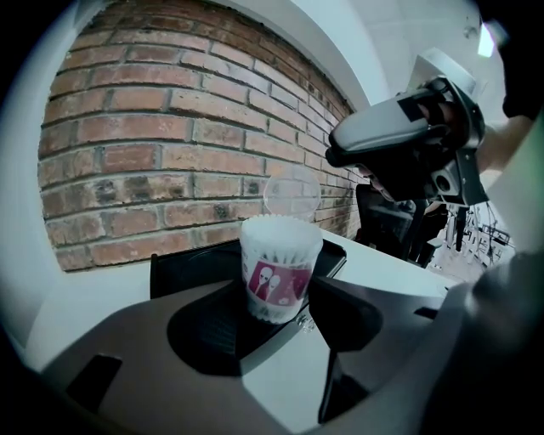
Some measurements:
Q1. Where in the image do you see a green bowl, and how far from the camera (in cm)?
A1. There isn't a green bowl in this view.

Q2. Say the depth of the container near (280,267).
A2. 6.4 cm

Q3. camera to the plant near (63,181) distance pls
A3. I'd need a view that shows the plant, and this one doesn't.

